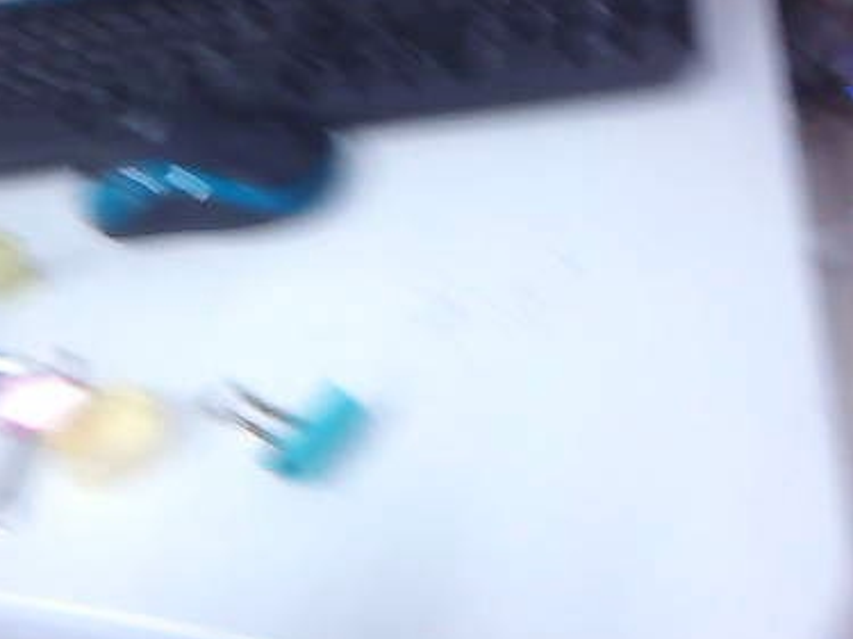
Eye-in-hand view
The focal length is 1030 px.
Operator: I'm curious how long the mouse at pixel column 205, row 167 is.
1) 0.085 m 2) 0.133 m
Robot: 1
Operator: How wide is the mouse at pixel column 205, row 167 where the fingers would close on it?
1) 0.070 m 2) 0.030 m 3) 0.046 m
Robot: 3
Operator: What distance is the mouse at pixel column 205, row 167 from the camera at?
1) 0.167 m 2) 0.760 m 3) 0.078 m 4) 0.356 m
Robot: 4
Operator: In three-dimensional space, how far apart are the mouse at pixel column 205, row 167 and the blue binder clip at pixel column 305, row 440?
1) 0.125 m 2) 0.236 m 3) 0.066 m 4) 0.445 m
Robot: 1
